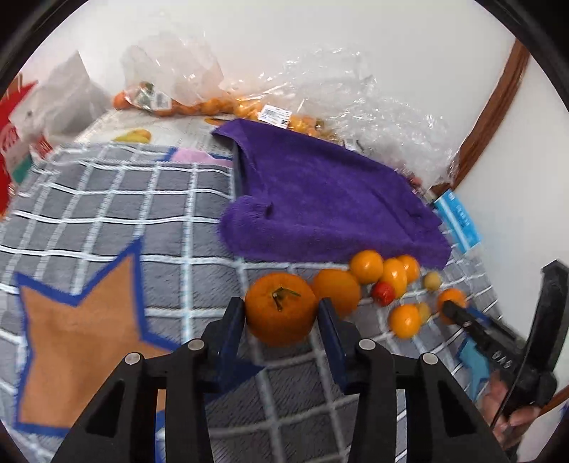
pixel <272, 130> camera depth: 28.1 centimeters
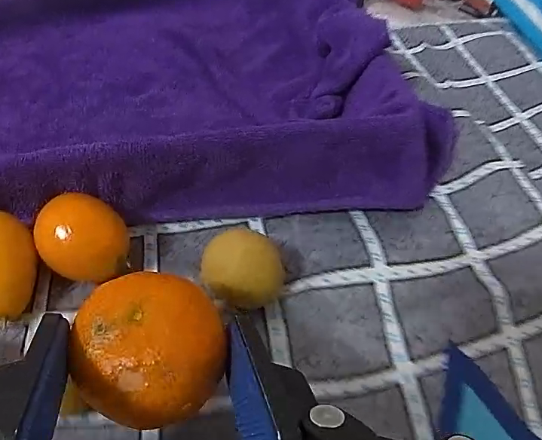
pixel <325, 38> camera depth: 23.7 centimeters
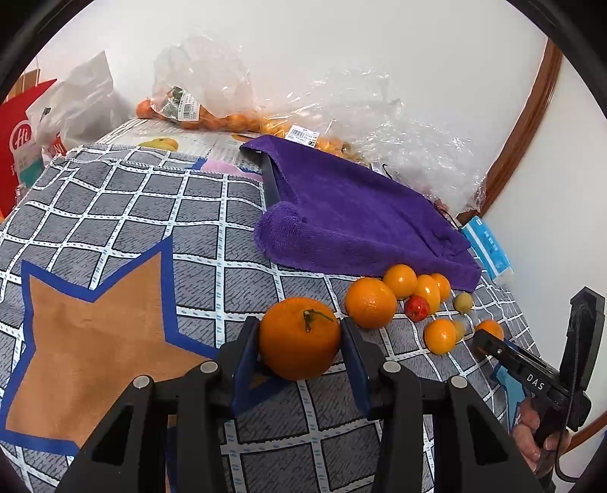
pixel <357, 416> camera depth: 11.2 centimeters
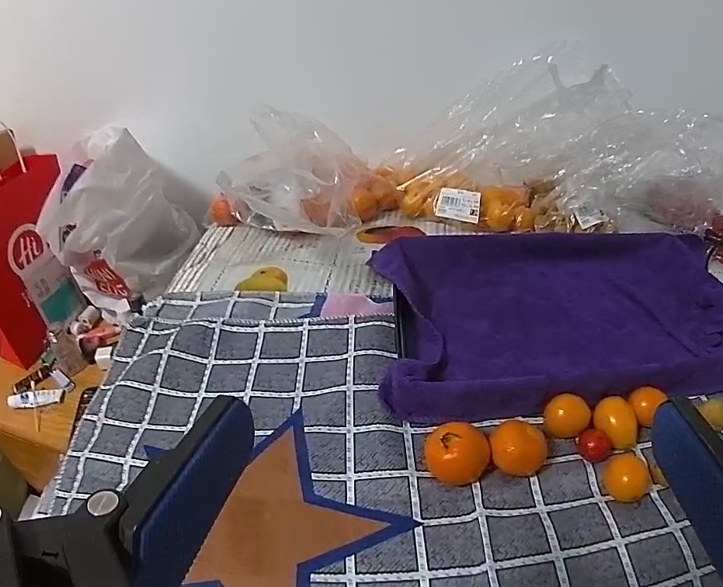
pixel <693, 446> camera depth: 7.8 centimeters
